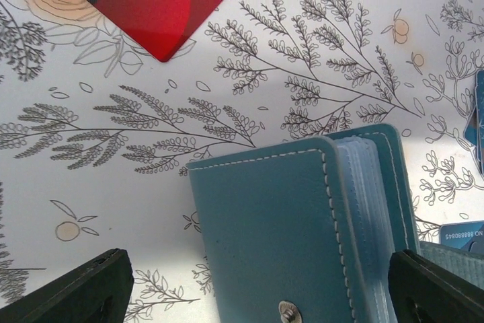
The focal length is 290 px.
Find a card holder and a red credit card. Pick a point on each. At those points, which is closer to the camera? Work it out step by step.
Card holder: pixel (286, 235), depth ~ 8.6 cm
Red credit card: pixel (160, 23), depth ~ 12.6 cm
Depths: 8.6 < 12.6
Answer: card holder
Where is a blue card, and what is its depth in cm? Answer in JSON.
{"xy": [468, 237], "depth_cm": 16.7}
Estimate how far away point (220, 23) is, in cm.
13.3
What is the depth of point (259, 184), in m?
0.091
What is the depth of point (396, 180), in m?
0.093
